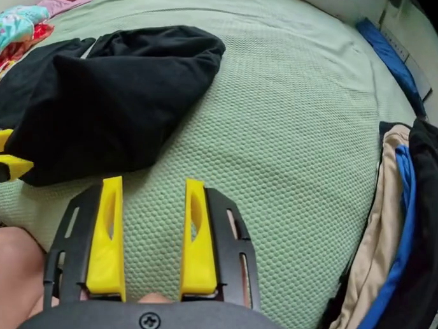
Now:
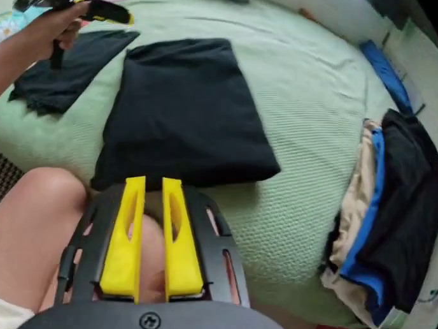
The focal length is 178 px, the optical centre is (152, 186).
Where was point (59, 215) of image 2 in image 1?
[17, 281]
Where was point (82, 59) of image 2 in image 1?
[36, 82]
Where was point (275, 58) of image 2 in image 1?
[267, 45]
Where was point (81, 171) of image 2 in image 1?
[36, 225]
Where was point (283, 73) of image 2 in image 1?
[278, 64]
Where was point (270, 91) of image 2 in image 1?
[262, 93]
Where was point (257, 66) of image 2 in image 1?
[243, 59]
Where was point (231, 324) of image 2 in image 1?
on the gripper
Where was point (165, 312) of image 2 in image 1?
on the gripper
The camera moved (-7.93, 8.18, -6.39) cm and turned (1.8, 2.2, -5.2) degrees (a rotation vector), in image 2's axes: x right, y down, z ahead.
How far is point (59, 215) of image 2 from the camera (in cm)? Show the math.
Same point in image 1: (17, 281)
Lens distortion: too large to triangulate
Estimated depth ≈ 24.4 cm
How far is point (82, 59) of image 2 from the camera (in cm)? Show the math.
Same point in image 1: (36, 82)
Lens distortion: too large to triangulate
Estimated depth ≈ 39.9 cm
